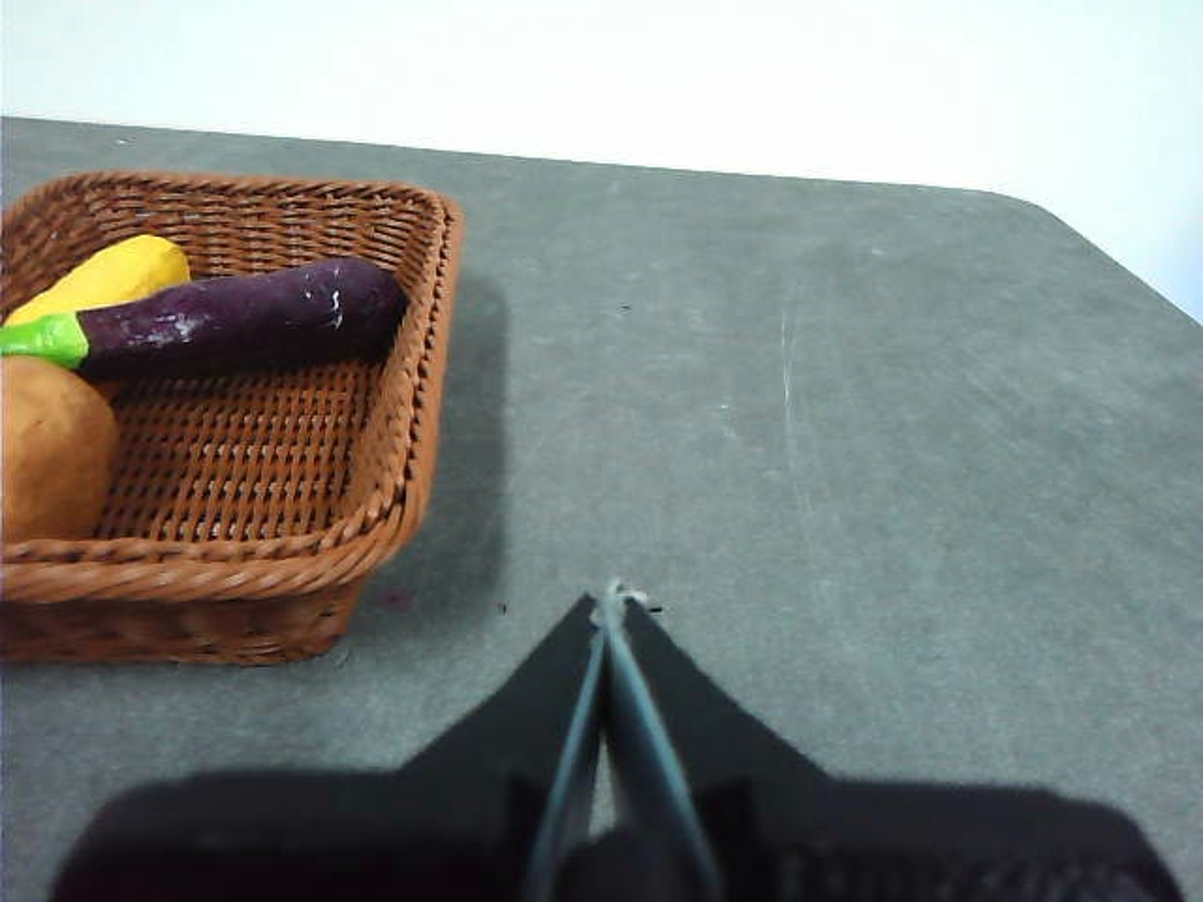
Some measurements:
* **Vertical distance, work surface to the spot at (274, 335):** 4 cm.
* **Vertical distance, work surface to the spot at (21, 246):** 5 cm.
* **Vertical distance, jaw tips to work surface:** 11 cm.
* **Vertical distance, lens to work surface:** 21 cm.
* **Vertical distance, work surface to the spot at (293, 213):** 5 cm.
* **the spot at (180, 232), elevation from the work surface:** 4 cm.
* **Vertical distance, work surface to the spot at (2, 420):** 6 cm.
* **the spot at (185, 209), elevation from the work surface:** 5 cm.
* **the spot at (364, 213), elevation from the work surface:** 5 cm.
